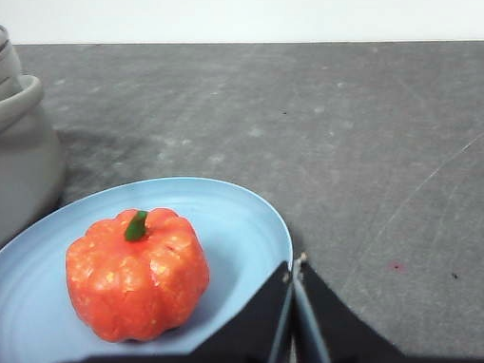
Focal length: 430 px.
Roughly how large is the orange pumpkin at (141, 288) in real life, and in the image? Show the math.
Physical span ≈ 7.5 cm
Opposite edges: (114, 219), (159, 334)
Span in pixels = √((159 - 114)² + (334 - 219)²) = 123 px
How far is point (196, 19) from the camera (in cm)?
76.9
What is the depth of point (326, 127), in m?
0.476
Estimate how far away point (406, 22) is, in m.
0.704
